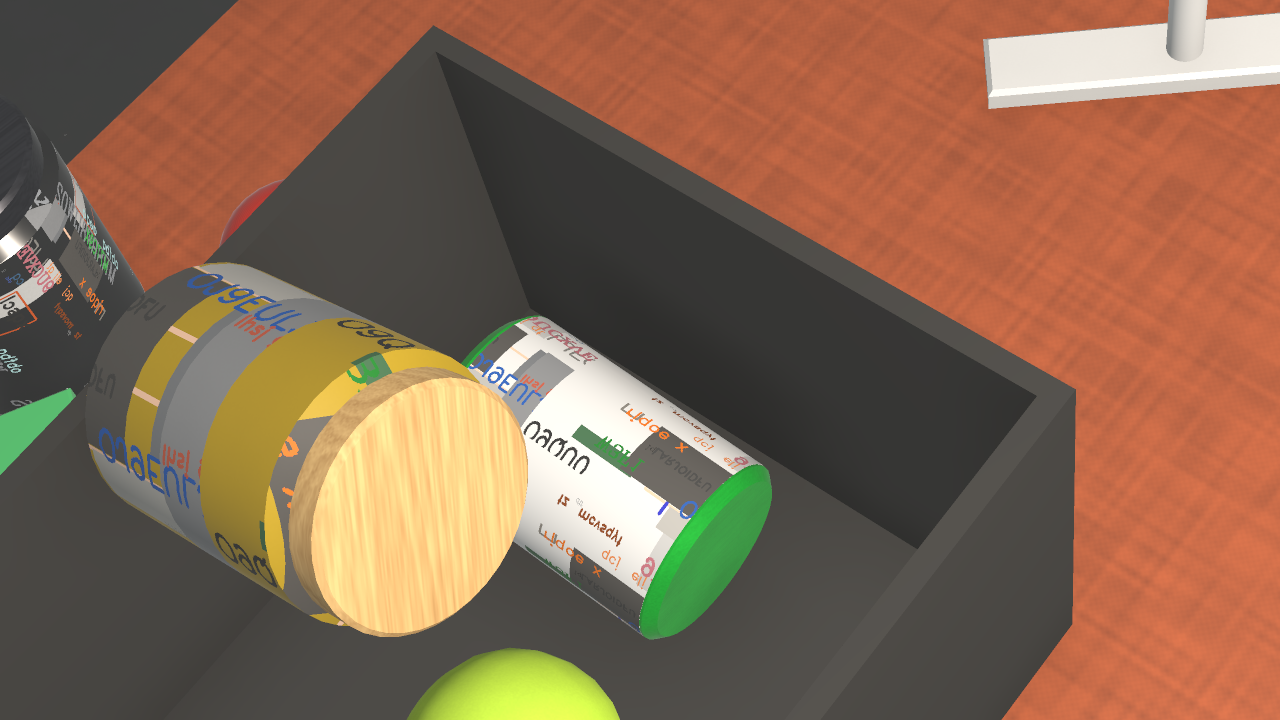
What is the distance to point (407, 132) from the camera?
2.614 ft

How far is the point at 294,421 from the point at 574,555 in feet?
0.569

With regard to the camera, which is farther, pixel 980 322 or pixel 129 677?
pixel 980 322

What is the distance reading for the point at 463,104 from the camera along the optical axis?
2.646 feet

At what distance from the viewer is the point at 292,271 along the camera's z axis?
2.569ft

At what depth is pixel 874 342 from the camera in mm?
731

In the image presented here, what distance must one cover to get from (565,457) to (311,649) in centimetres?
13.8

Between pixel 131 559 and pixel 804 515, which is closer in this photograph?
pixel 131 559

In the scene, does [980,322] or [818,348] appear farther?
[980,322]

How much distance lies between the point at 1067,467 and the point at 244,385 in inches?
10.00

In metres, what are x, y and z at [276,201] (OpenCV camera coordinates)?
(-0.121, -0.053, 0.764)

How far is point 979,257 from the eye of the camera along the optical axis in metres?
0.911

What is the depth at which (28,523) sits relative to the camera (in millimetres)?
735

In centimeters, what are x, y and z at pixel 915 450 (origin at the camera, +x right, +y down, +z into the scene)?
(9.3, 3.1, 77.6)

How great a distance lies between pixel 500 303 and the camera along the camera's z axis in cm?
90.7

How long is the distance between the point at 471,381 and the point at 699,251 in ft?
0.407

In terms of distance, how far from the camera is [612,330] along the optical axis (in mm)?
884
